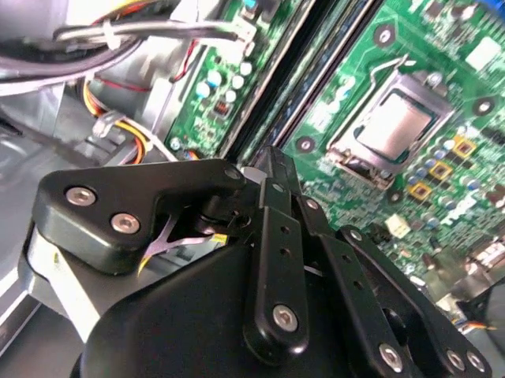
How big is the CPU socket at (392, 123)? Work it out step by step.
Real size: about 6.7 cm
Opposite edges: (349, 171), (427, 85)
Size in the image = sqrt((427 - 349)^2 + (171 - 85)^2) = 116 px
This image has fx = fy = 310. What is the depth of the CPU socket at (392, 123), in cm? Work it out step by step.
Depth = focal length * real size / size in the image = 310 * 6.7 / 116 = 17.9 cm
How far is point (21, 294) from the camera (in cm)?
14.2
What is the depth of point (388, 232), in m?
0.231
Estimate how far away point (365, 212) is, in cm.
22.7
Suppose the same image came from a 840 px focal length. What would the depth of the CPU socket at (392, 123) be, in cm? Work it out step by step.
Depth = focal length * real size / size in the image = 840 * 6.7 / 116 = 48.5 cm
